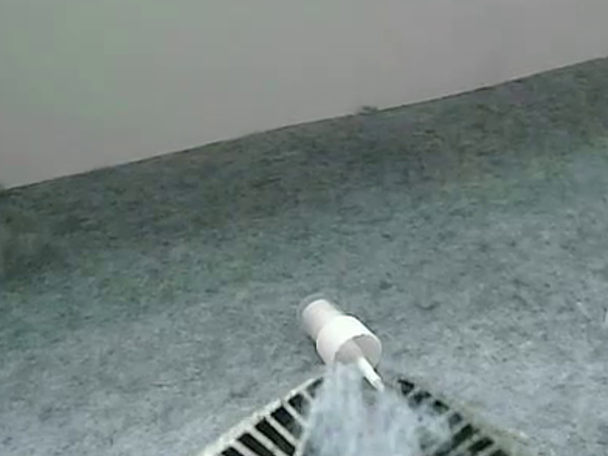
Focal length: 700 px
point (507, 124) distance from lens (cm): 46.1
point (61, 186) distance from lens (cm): 45.2
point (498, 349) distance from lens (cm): 28.9
